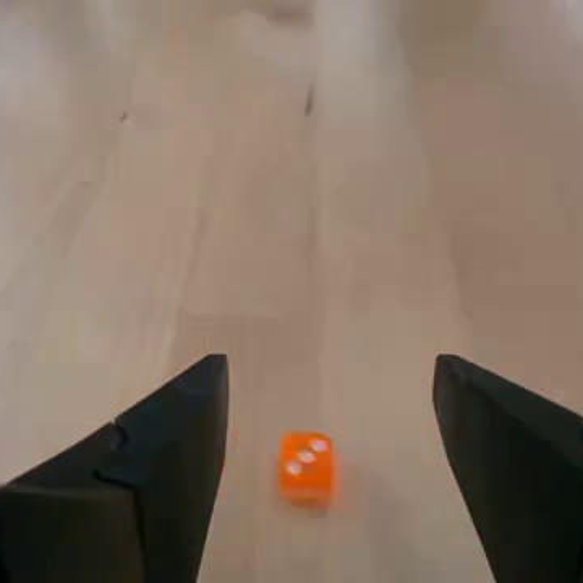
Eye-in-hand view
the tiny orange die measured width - 0.6 inches
